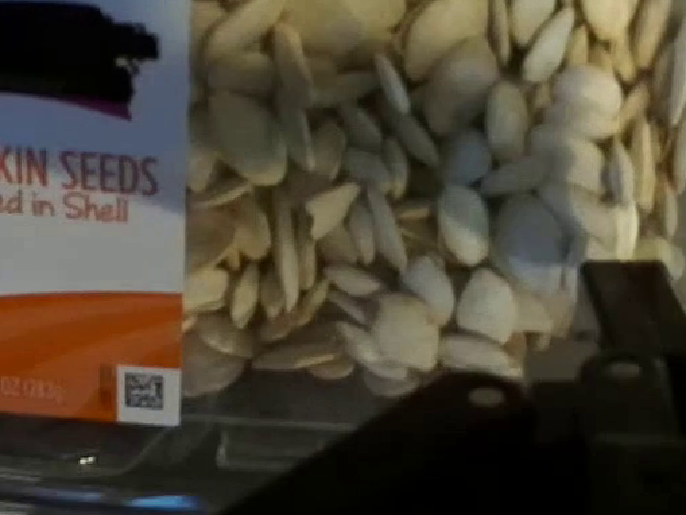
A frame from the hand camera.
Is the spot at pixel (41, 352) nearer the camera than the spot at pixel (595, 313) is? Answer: No.
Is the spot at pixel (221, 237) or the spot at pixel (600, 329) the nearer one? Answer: The spot at pixel (600, 329).
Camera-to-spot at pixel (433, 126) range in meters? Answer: 0.181 m.
